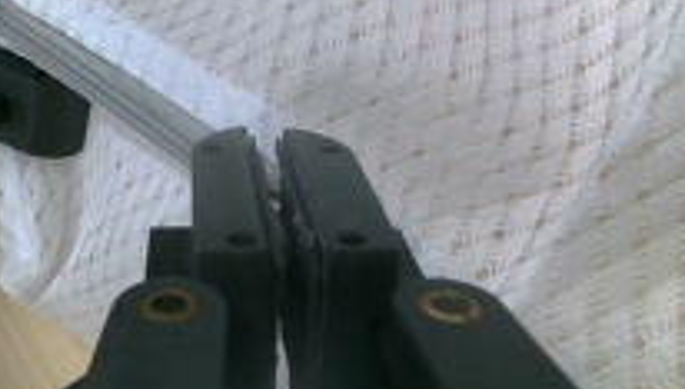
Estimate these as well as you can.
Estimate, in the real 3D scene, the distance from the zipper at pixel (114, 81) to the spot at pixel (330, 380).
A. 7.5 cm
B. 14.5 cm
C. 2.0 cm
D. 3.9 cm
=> A.
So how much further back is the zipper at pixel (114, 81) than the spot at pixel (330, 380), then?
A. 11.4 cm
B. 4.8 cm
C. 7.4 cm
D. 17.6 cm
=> B.
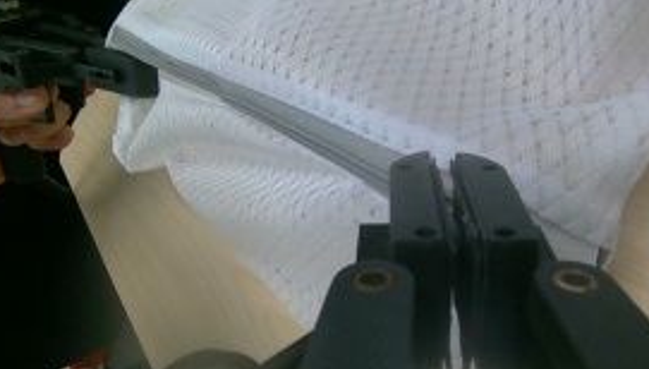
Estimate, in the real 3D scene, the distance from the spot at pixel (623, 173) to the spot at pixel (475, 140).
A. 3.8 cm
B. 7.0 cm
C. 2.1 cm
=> A.
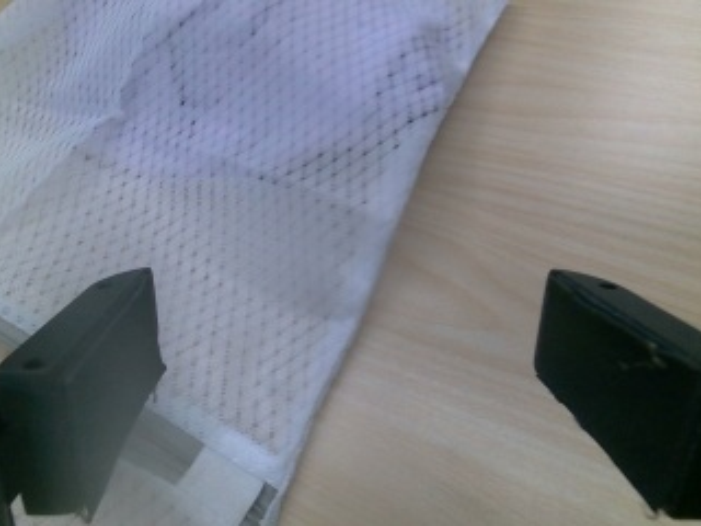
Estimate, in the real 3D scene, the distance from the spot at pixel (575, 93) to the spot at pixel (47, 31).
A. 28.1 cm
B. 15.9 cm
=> A.
